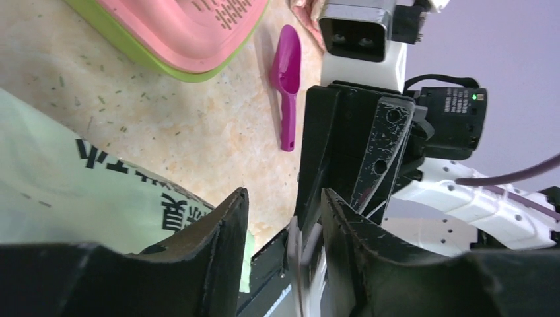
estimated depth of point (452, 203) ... 33.3 cm
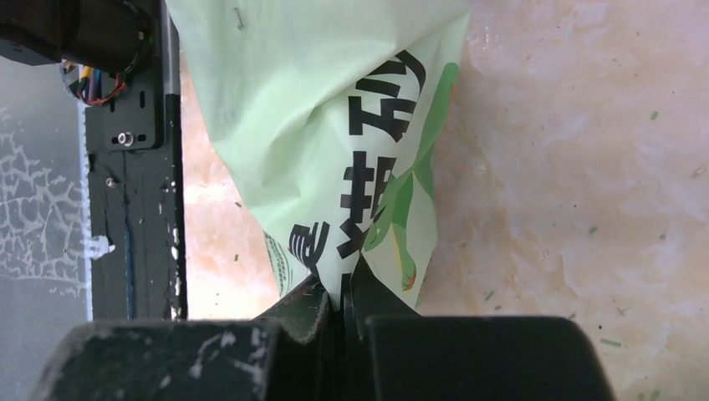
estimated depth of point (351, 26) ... 8.6 cm
